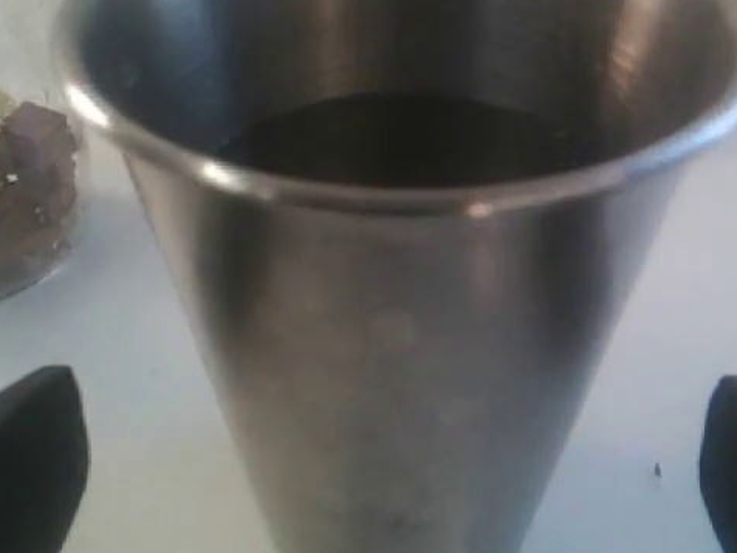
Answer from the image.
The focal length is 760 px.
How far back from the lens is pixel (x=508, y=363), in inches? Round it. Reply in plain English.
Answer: The z-distance from the camera to pixel (x=508, y=363) is 4 inches.
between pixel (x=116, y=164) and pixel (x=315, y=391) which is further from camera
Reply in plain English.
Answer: Between pixel (x=315, y=391) and pixel (x=116, y=164), the one that lies farther from the camera is pixel (x=116, y=164).
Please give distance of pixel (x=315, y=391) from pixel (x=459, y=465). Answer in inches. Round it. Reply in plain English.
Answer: As the crow flies, pixel (x=315, y=391) to pixel (x=459, y=465) is 1 inch.
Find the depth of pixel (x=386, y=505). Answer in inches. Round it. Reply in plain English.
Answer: The z-distance from the camera to pixel (x=386, y=505) is 5 inches.
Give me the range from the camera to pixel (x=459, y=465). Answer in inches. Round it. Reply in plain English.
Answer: The distance between the camera and pixel (x=459, y=465) comes out to 4 inches.
